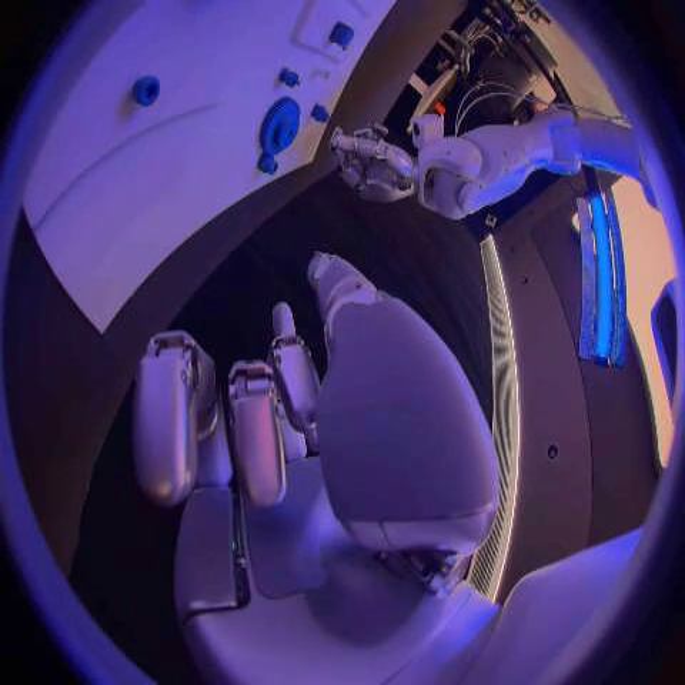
Query: Let me know the depth of the spot at pixel (239, 179). In inches, please. A rough figure will do. Reply in plain English.
Result: Roughly 7 in.
Query: Could you check if the spot at pixel (290, 150) is closer to the camera than 20 in? (yes/no)
Result: yes
Query: Along the viewing direction, how far away is the spot at pixel (209, 256)? In inches, please. A rough figure will do. Reply in plain English.
Result: Roughly 9 in from the viewpoint.
Query: Estimate, in the real 3D scene, the distance from the spot at pixel (290, 150) to the spot at pixel (239, 179). In inches, please. A rough figure will do. Reply in plain English.
Result: Around 4 in.
Query: Quick one: depth of the spot at pixel (189, 184)? In inches, please. A rough figure will do. Reply in plain English.
Result: 5 in or so.
Query: Depth comparison between the spot at pixel (310, 132) and the spot at pixel (206, 164): which is farther? Reply in plain English.
Result: The spot at pixel (310, 132) is the more distant one.
